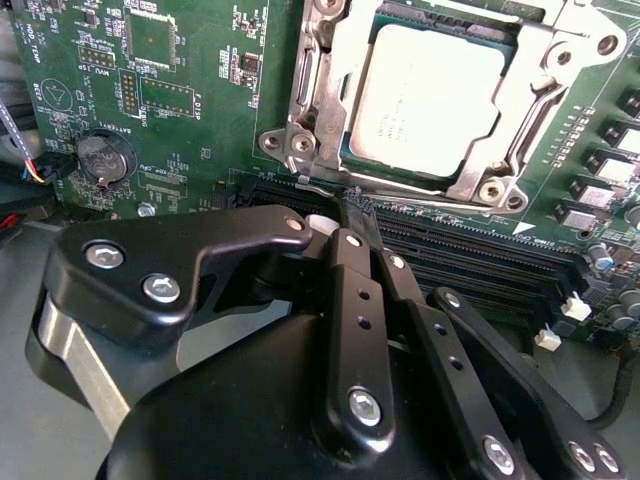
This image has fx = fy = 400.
I wonder if the cpu cover near (318, 95) is further away from the camera than the coin battery near (101, 161).
=> No
I need to know: is the spot at pixel (564, 279) over 7 cm from the camera?
=> Yes
Could you estimate how far the thin metal locking lever near (322, 190) is from the camera?
=> 15.5 cm
What distance is the spot at pixel (595, 443) from the camera at?
=> 8.2 cm
